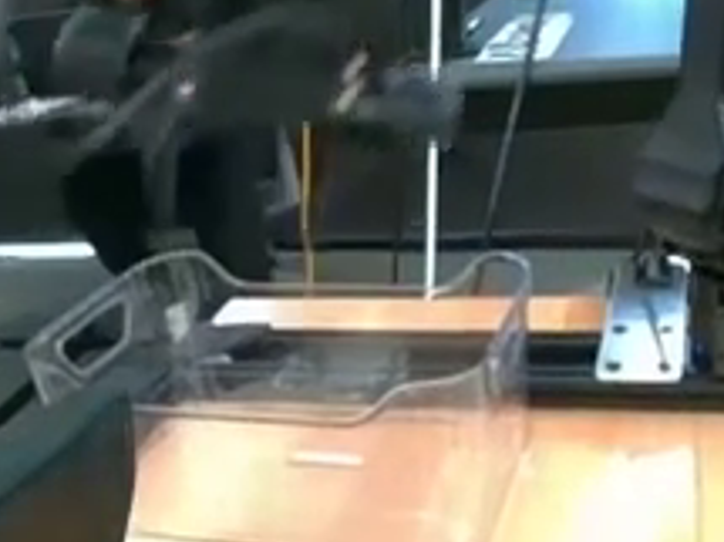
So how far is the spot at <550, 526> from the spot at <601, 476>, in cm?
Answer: 5.5 cm.
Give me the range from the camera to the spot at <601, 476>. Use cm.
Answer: 59.8 cm.
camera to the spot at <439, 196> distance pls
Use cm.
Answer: 104.1 cm.
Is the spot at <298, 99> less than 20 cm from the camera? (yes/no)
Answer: No.
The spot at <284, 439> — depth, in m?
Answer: 0.544 m.
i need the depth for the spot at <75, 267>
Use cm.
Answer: 356.5 cm.
